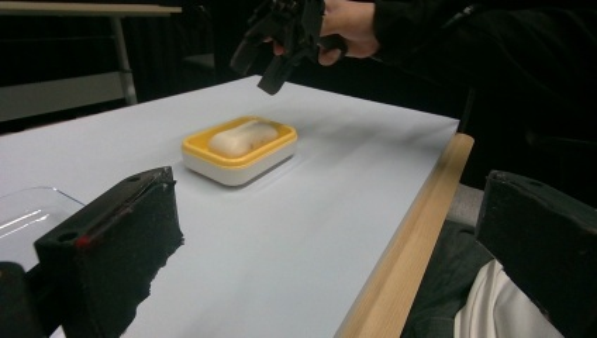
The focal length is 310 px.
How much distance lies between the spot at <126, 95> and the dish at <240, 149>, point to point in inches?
I get 63 in.

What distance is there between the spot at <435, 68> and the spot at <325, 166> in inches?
About 7 in apart.

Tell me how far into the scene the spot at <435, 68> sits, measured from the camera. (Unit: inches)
15 in, roughly.

